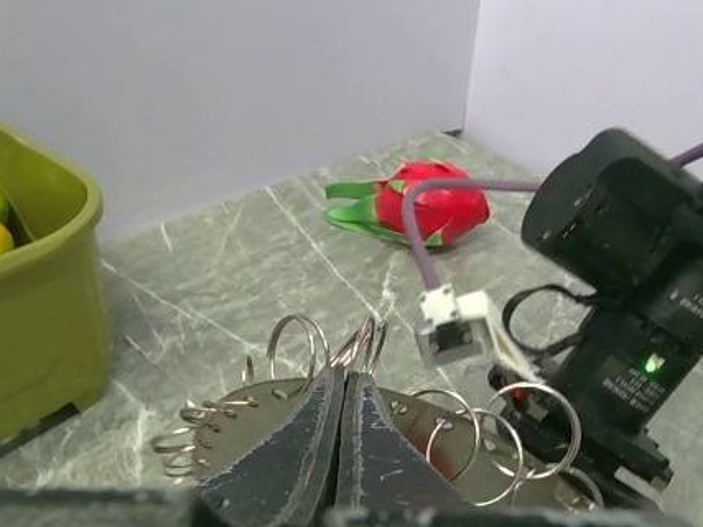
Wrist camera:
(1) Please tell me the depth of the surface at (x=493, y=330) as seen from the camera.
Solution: Around 34.3 centimetres.
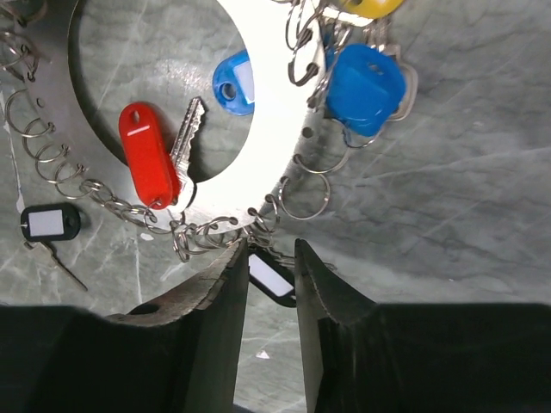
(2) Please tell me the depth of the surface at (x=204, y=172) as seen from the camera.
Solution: Around 16.1 centimetres.
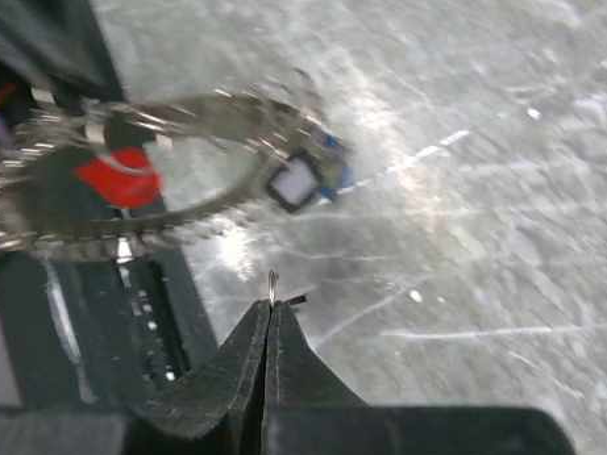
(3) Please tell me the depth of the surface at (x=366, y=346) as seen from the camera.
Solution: Around 32.9 centimetres.
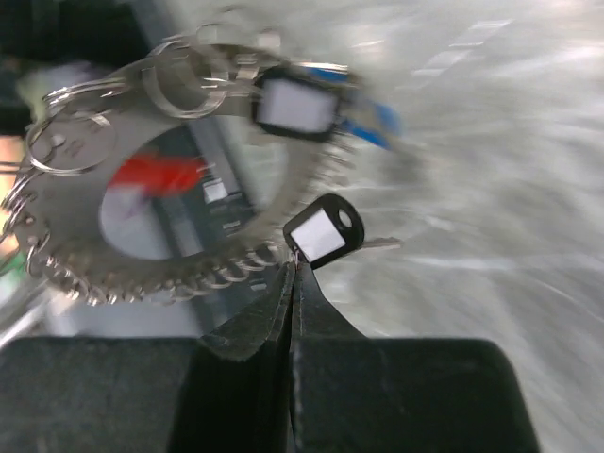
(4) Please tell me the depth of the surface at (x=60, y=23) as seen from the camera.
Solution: Around 33.4 centimetres.
